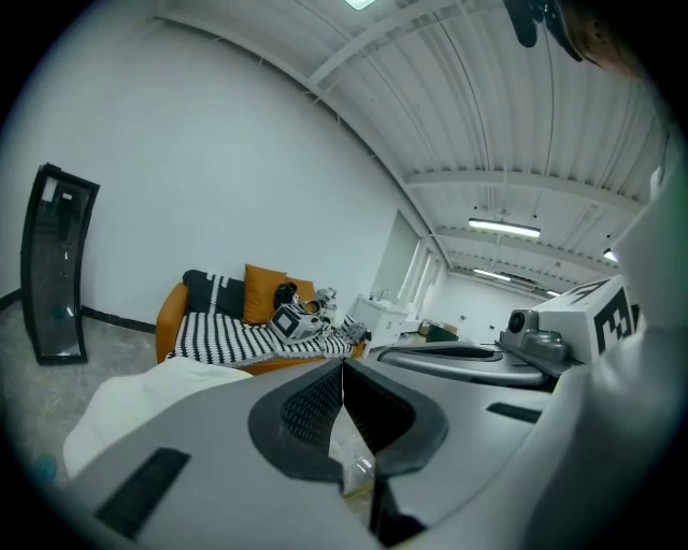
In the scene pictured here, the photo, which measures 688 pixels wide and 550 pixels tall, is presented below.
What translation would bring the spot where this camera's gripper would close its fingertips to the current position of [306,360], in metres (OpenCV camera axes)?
(-0.292, 0.594, 1.051)

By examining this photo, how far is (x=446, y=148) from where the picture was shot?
1521 millimetres

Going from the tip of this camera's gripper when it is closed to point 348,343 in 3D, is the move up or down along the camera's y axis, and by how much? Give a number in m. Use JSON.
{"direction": "down", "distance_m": 0.616}

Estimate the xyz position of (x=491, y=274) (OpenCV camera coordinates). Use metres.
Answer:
(4.689, -0.070, 4.122)

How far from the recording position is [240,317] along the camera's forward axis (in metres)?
1.22

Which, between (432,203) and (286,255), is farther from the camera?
(432,203)

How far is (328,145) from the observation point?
1.54m

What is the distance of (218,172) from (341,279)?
5.776 ft

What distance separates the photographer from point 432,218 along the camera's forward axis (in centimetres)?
340.1

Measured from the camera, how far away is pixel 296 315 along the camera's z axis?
1206mm

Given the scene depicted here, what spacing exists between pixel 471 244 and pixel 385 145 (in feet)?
11.32

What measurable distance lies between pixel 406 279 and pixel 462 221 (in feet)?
5.91

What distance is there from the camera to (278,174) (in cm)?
131.9

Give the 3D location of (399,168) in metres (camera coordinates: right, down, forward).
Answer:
(0.853, -1.670, 2.160)

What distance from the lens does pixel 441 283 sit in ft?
17.86

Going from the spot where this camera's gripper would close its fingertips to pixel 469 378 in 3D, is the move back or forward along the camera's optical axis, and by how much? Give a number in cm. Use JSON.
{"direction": "back", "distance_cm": 3.7}

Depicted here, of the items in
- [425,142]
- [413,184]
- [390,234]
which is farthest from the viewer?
[390,234]

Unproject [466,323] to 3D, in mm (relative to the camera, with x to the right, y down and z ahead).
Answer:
(4309, 1670, 4847)

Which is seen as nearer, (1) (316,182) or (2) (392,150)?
(1) (316,182)

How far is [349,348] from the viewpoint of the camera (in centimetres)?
152.8

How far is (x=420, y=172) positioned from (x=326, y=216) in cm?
174.0

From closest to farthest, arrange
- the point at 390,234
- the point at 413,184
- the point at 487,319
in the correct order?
the point at 413,184, the point at 390,234, the point at 487,319

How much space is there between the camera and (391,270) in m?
3.07

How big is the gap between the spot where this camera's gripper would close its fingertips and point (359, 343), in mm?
1633

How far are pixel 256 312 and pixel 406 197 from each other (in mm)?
3061

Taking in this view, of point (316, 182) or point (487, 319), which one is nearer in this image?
point (316, 182)

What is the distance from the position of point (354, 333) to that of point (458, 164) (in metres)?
2.55
